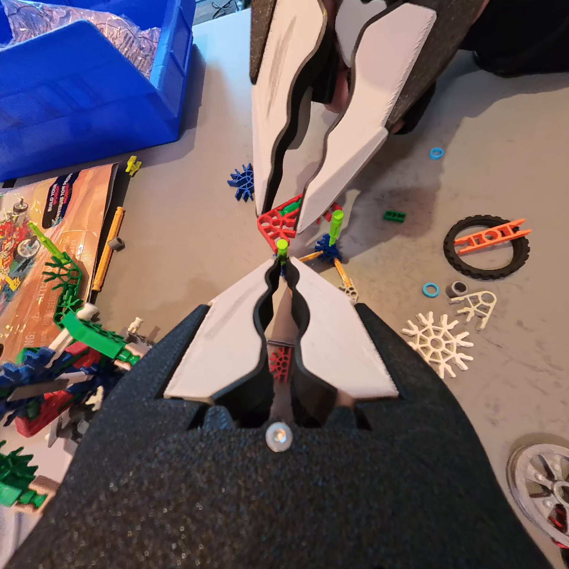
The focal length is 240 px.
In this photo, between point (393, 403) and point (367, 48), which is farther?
point (367, 48)

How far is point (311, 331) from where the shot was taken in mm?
83

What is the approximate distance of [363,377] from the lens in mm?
68

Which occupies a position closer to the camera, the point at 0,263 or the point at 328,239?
the point at 328,239

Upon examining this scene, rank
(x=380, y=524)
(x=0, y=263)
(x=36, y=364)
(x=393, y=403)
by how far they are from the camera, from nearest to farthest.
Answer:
(x=380, y=524) → (x=393, y=403) → (x=36, y=364) → (x=0, y=263)

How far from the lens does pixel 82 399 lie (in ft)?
0.51

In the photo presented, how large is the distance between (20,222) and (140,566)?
0.35 metres

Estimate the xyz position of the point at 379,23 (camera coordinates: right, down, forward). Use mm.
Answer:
(39, -107, 98)

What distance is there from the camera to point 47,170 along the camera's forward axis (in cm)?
28.9

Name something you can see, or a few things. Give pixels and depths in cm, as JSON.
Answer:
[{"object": "black tyre", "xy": [520, 261], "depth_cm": 14.3}, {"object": "white snowflake connector", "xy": [437, 343], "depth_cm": 14.6}, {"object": "lime rod", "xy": [337, 225], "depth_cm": 14.3}, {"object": "short lime-green rod", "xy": [282, 247], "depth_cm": 13.1}, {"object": "blue bin", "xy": [77, 92], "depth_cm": 20.4}, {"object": "grey wheel hub", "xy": [548, 492], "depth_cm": 11.2}]

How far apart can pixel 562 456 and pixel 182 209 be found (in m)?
0.30

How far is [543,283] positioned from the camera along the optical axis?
0.14 m

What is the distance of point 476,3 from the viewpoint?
88 millimetres

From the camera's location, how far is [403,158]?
19.4 centimetres

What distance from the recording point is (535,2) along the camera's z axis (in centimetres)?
15.7

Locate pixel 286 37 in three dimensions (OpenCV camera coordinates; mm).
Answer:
(1, -113, 109)

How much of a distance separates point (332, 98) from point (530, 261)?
0.16 m

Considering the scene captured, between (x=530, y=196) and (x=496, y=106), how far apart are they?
88 millimetres
